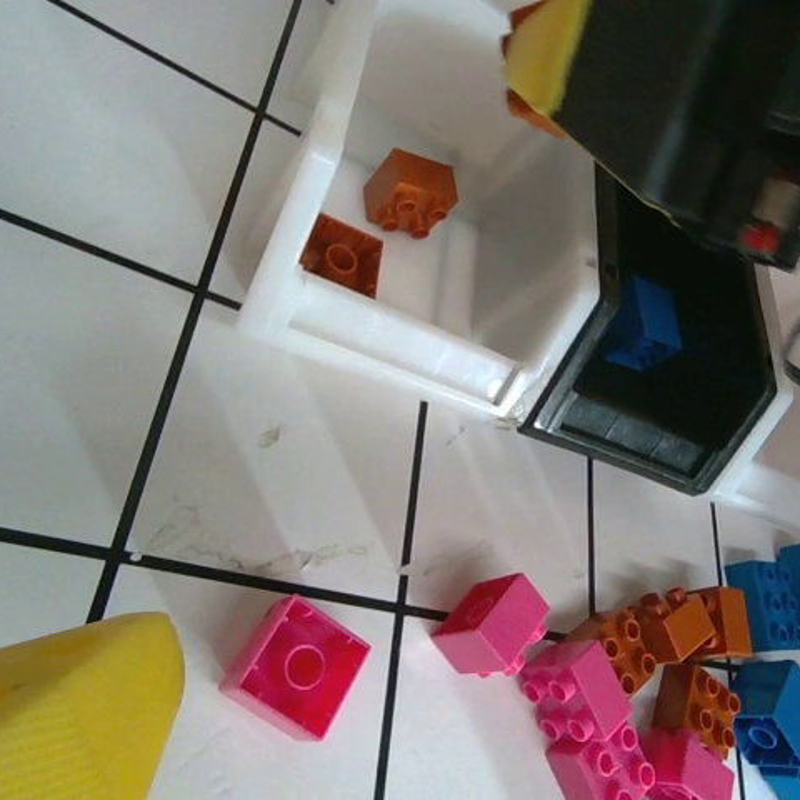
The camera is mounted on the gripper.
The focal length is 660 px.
Q: Which way, left or right in the camera view, would the pink brick at pixel (487, 632) need to slide to close the horizontal gap with the magenta brick at pixel (690, 774)?
A: Right.
Q: If you rotated the image a half turn, which side of the pink brick at pixel (487, 632) would the magenta brick at pixel (690, 774) be on, left or right?
A: Left.
Q: Working up from the photo's lower edge, would the pink brick at pixel (487, 632) be met later than the magenta brick at pixel (690, 774)?
A: Yes.
Q: Someone sees this photo reflected in a mirror. Which half, right or left, should they look at to find the blue brick at pixel (760, 579)?
A: Left.
Q: Suppose two grippers wait at opposite side edges of the image. Which one, right or left, has the shorter reach to the blue brick at pixel (760, 579)?
A: Right.
